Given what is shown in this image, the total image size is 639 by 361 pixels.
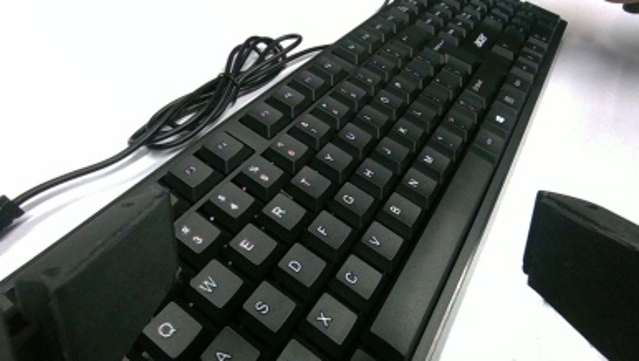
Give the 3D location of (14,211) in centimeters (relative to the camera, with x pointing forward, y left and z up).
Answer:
(14.1, 12.1, -1.2)

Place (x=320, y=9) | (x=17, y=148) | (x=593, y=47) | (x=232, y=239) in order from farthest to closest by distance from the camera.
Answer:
(x=593, y=47) → (x=320, y=9) → (x=17, y=148) → (x=232, y=239)

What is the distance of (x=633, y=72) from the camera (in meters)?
0.30

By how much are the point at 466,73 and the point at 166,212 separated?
213 mm

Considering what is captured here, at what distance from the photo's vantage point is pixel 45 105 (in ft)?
0.62

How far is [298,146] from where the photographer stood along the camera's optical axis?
6.55 inches

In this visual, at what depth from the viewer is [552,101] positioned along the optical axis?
10.07 inches

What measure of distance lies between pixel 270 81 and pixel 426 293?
0.523 feet

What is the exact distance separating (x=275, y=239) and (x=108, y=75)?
0.506 ft

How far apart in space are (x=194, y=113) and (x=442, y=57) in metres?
0.17

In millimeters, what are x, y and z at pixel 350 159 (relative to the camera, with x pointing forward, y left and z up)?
(167, -14, 10)

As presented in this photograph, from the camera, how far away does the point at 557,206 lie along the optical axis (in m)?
0.07

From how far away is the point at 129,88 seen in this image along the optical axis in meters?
0.21

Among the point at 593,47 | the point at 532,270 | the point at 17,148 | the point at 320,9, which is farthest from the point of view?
the point at 593,47

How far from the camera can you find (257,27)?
26.6 centimetres

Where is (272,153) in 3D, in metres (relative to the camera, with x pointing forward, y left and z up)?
(0.164, 0.021, 0.012)

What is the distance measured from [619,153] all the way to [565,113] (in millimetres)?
41

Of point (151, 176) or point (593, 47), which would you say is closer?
point (151, 176)

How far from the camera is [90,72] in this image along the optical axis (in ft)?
0.69

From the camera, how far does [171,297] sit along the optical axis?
0.393 feet

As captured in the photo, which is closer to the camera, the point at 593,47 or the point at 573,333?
the point at 573,333

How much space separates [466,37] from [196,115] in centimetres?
20.7

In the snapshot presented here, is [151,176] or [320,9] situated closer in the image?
[151,176]
